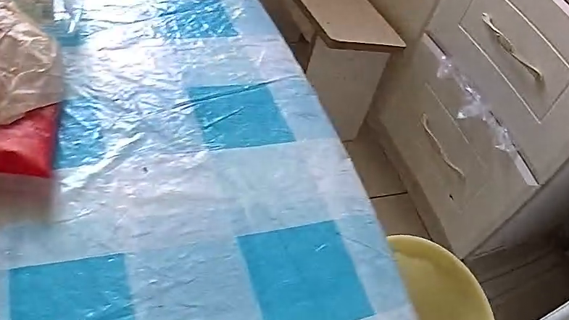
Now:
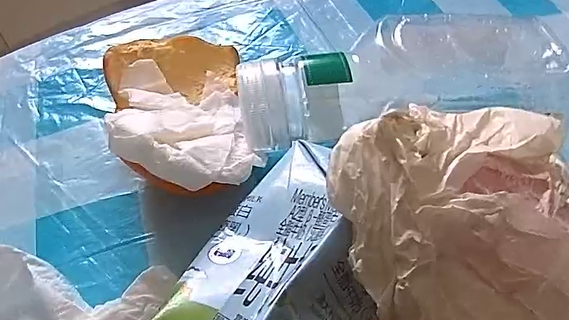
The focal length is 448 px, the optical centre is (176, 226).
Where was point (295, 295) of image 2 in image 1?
out of view
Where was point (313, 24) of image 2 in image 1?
out of view
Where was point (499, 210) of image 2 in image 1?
out of view
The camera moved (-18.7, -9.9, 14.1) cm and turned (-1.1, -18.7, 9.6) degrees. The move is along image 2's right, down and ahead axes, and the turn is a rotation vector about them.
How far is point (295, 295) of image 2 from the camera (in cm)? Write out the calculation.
In image 1: out of view, so can't triangulate
Depth by eye ≈ 11.9 cm
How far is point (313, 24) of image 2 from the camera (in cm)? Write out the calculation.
In image 1: out of view, so can't triangulate
Depth by eye ≈ 25.1 cm
